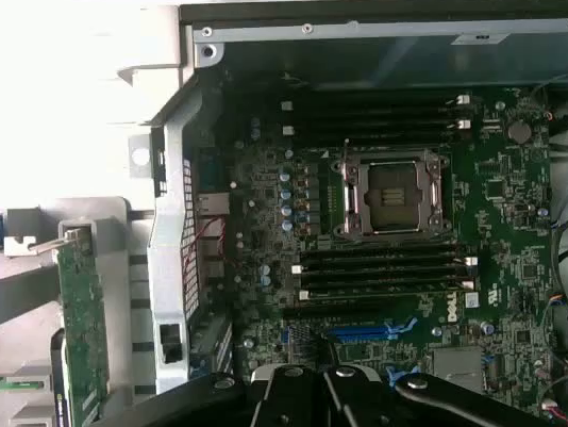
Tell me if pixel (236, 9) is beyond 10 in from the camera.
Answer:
No
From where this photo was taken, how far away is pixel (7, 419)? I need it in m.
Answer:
Approximately 0.378 m.
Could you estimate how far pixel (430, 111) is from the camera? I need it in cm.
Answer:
I'd say 35.5 cm.
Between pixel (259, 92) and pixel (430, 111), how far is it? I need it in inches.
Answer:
Looks like 5.8 in.
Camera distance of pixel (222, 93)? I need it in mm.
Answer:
I'd estimate 320 mm.
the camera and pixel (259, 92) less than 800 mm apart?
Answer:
Yes
